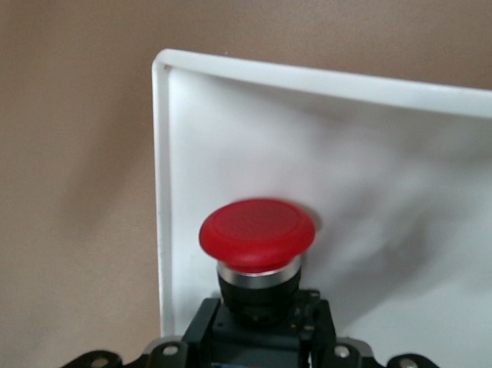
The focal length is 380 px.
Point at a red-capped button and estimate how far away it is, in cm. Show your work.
Pixel: (254, 236)
Opposite edges: (199, 235), (314, 235)
Apparent size = 314 − 199 = 115 px
True size ≈ 3.9 cm
Depth = focal length × true size / apparent size = 380 × 3.9 / 115 = 12.9 cm
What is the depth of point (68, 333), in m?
0.38
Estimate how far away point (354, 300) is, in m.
0.17
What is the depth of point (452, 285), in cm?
15.4
